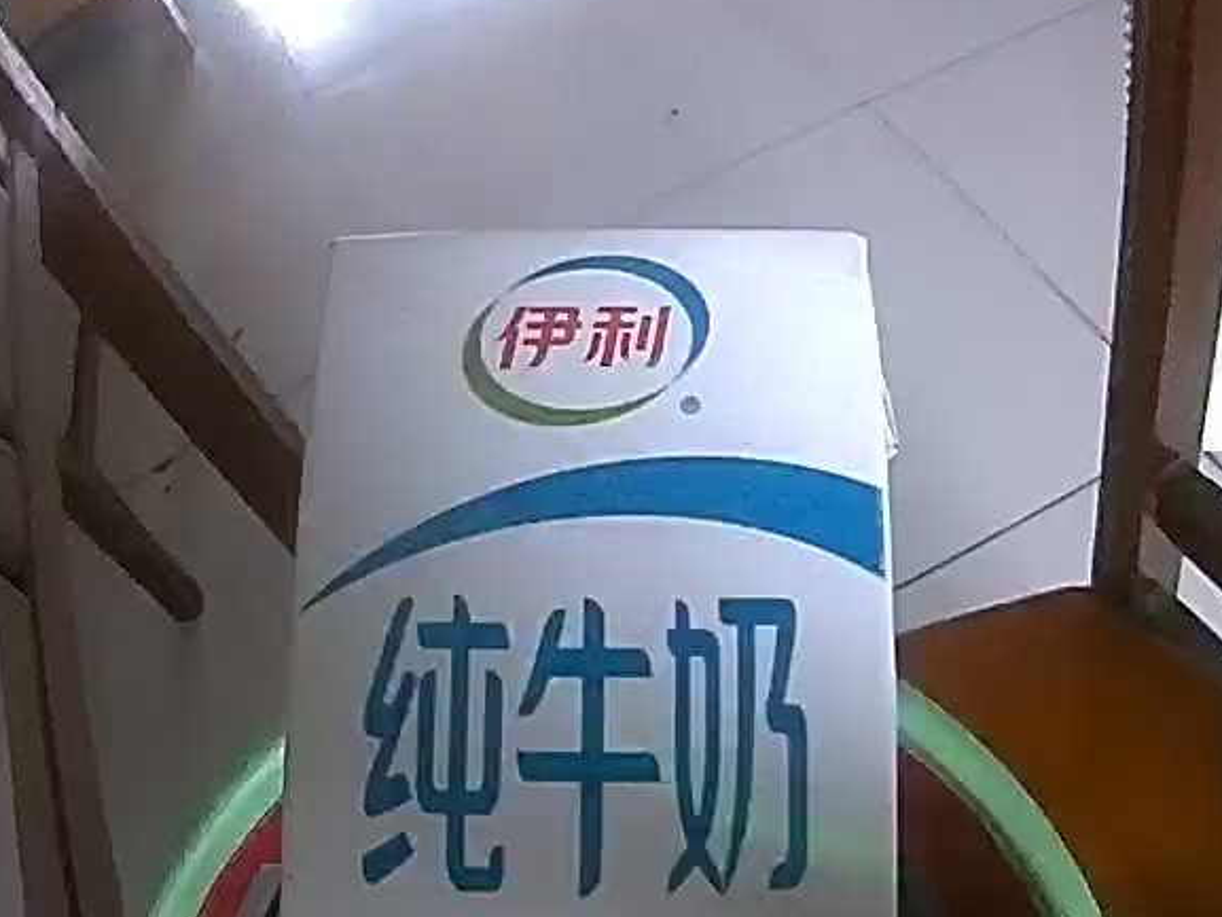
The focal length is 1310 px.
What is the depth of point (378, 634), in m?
0.11
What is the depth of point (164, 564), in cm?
126.0
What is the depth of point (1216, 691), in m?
0.54
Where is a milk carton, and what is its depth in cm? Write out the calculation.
Position in the image: (591, 564)
Edge pixels: (285, 839), (893, 843)
Apparent size = √((893 − 285)² + (843 − 839)²) = 608 px
Physical size ≈ 5.0 cm
Distance from the camera = focal length × physical size ÷ apparent size = 1310 × 5.0 ÷ 608 = 10.8 cm
